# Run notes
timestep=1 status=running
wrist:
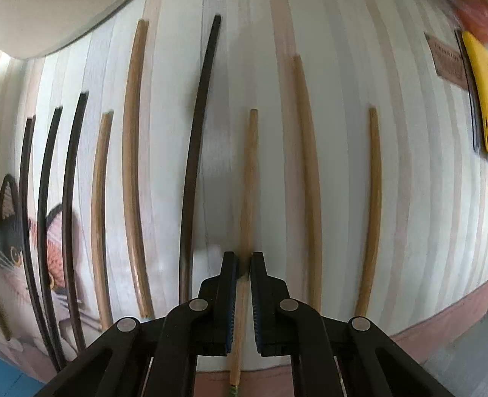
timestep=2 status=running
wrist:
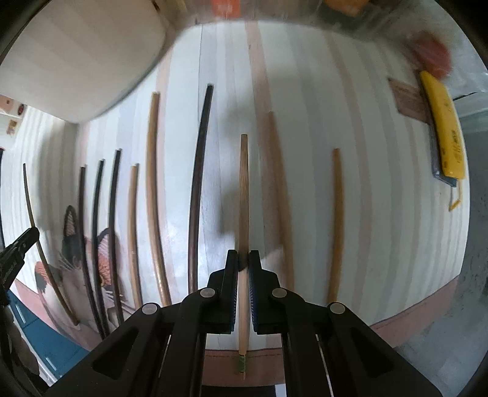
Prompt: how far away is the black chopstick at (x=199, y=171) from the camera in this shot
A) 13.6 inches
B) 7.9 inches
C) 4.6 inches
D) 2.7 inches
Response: C)

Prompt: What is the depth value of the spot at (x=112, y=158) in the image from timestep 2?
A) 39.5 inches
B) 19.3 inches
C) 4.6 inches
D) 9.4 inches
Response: C)

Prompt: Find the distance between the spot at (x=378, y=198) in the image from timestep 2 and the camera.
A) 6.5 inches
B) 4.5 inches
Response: B)

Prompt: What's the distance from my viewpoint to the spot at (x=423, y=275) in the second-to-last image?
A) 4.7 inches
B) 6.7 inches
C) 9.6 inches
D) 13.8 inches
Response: A)

